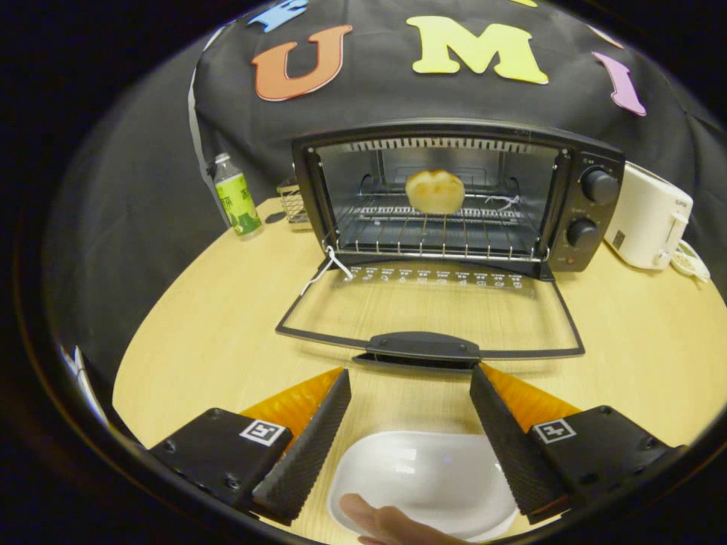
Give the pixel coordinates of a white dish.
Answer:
[422,477]

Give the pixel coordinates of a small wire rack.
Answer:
(292, 202)

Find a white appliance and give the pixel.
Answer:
[648,217]

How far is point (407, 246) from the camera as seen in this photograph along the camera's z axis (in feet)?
0.905

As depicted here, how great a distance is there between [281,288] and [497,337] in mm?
273

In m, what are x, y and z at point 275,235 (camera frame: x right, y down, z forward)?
(-0.180, -0.084, 0.474)

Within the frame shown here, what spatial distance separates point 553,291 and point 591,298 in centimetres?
5.4

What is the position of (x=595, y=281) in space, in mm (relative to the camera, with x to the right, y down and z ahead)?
(288, 10, 210)

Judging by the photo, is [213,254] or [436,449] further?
[213,254]

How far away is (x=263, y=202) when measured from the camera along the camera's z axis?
0.709 meters

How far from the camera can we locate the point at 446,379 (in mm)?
174

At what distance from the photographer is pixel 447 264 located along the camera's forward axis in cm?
29.6

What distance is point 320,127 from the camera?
1.776 ft

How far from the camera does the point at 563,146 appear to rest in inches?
5.10

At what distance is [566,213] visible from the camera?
16.7 centimetres

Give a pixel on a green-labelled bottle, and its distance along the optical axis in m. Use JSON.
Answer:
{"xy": [237, 197], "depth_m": 0.420}

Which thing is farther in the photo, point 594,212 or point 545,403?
point 594,212

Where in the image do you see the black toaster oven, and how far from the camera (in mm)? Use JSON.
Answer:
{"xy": [585, 204], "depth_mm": 152}

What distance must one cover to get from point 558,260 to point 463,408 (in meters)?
0.201

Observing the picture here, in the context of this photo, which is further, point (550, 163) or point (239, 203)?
point (239, 203)

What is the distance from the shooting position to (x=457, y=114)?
0.435 meters

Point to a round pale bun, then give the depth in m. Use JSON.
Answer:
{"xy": [435, 191], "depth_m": 0.250}

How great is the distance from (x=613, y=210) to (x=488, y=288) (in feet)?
0.575
